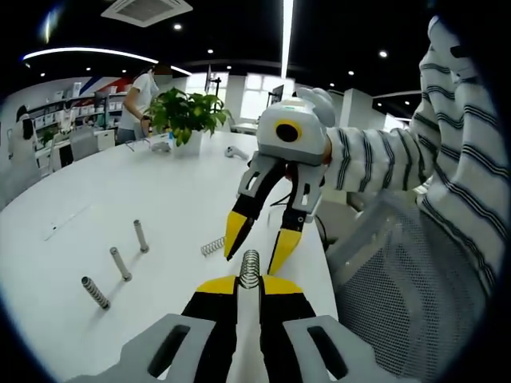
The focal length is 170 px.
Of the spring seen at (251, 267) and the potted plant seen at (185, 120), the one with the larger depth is the potted plant.
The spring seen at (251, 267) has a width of 0.016 m.
